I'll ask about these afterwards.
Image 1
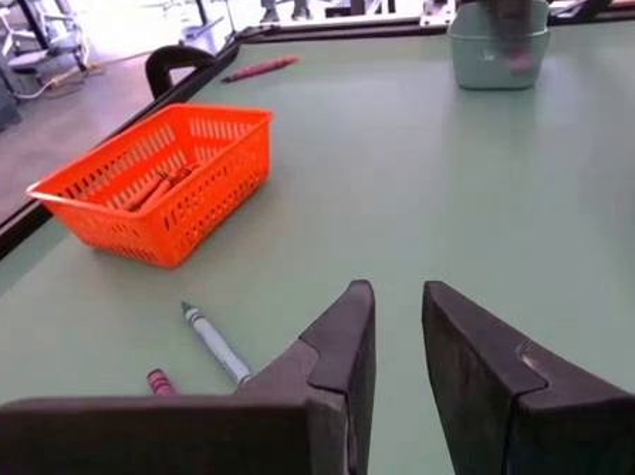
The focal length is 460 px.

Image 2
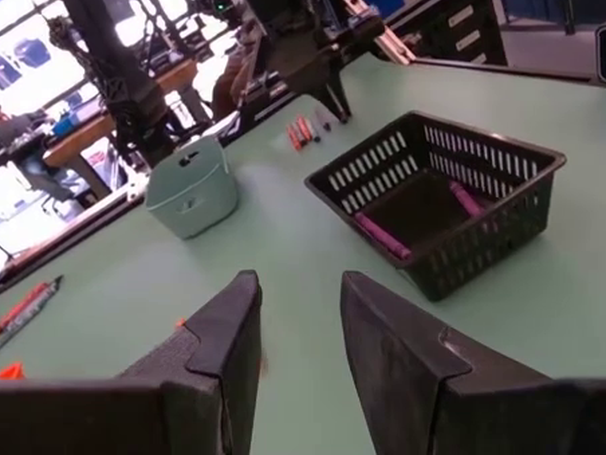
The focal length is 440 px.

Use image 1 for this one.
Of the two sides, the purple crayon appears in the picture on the left.
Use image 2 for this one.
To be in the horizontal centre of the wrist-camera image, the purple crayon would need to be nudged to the left.
